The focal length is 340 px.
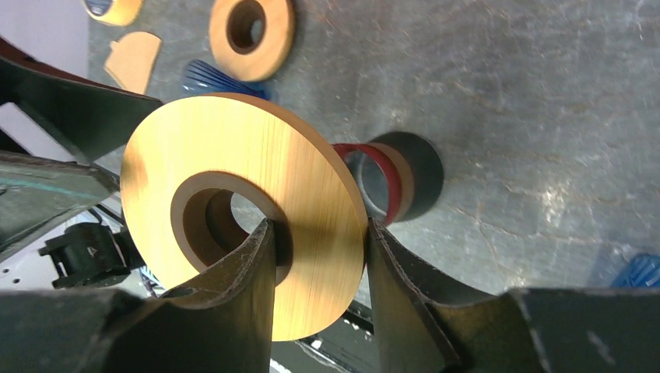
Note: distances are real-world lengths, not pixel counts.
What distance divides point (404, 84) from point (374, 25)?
68mm

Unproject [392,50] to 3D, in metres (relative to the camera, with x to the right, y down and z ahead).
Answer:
(0.063, -0.135, 0.332)

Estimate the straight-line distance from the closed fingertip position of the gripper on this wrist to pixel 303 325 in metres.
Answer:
0.046

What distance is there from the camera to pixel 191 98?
0.414 feet

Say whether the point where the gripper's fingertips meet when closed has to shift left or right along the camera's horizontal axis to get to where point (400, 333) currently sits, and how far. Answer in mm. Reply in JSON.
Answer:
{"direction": "right", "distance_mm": 17}

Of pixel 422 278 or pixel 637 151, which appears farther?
pixel 637 151

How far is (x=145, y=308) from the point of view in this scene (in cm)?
4.0

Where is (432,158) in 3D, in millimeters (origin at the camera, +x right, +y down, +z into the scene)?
(97, -27, 312)

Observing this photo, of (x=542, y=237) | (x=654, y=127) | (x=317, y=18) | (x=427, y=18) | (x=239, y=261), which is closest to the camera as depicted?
(x=239, y=261)

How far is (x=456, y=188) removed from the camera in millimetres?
319

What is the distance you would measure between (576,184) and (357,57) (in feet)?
0.762

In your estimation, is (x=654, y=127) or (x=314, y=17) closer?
(x=654, y=127)

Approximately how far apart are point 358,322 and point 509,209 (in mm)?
211

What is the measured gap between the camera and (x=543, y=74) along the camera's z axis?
0.897 ft

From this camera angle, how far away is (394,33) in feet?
1.077

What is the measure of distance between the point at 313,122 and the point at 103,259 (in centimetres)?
33.6

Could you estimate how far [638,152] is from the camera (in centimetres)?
25.1

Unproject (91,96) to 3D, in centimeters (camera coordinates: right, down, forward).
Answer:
(-14.0, -5.4, 19.6)

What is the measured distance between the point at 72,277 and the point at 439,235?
1.465ft

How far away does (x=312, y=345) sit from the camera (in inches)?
16.81

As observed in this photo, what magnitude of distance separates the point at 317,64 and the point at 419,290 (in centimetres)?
34.2

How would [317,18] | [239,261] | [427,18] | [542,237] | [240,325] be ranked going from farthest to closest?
[317,18] → [427,18] → [542,237] → [239,261] → [240,325]

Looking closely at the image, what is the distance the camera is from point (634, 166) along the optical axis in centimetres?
25.3

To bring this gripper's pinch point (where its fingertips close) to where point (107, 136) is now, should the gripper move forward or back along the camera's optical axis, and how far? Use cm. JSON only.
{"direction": "forward", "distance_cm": 6.2}

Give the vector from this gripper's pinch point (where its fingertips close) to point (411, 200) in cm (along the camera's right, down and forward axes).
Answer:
(6.7, -0.7, 11.6)

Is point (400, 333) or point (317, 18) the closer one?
point (400, 333)

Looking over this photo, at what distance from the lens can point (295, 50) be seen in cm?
38.5
